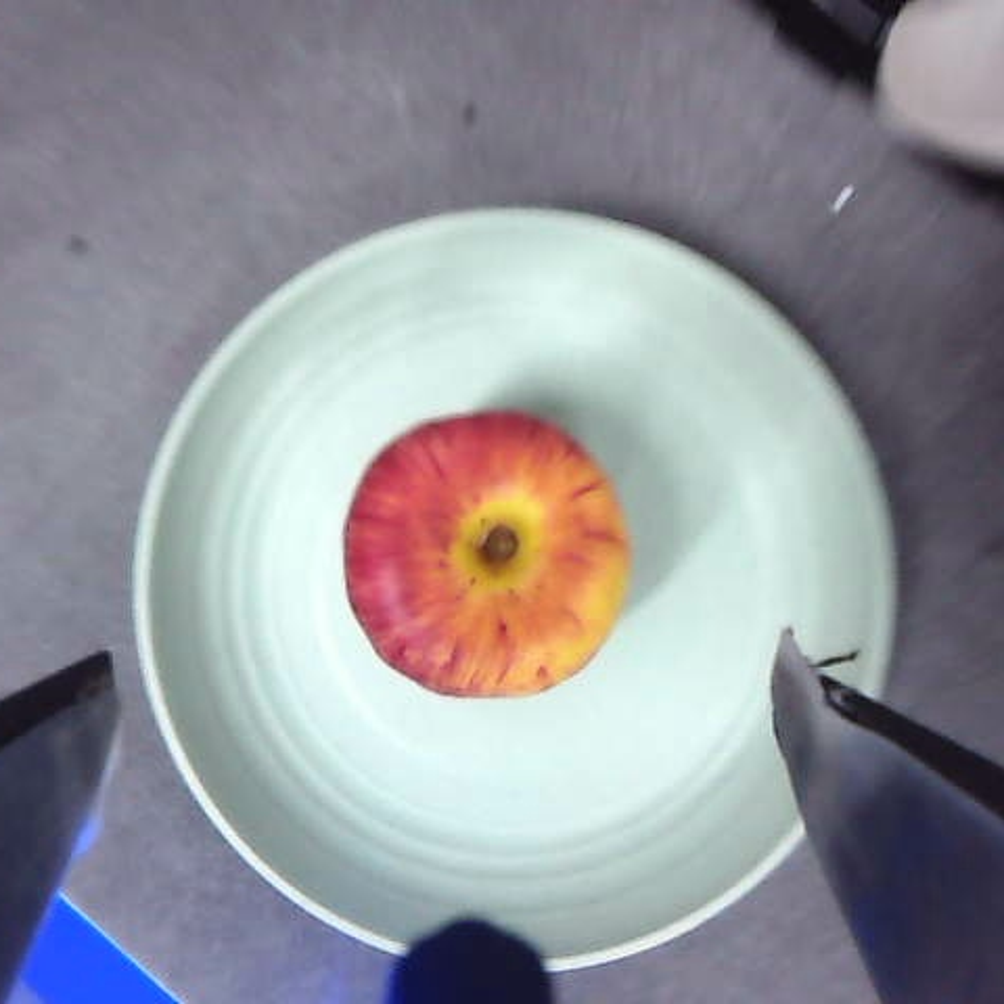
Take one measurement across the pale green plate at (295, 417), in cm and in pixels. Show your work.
True size: about 20.3 cm
Opposite edges: (327, 923), (690, 252)
Apparent size = sqrt((690 - 327)^2 + (923 - 252)^2) = 763 px
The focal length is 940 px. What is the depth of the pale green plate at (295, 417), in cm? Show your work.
Distance from the camera = focal length * true size / apparent size = 940 * 20.3 / 763 = 25.0 cm
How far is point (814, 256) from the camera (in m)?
0.271
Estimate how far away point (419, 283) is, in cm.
26.2
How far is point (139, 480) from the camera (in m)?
0.284
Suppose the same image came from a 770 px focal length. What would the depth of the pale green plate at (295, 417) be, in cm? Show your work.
Distance from the camera = focal length * true size / apparent size = 770 * 20.3 / 763 = 20.5 cm
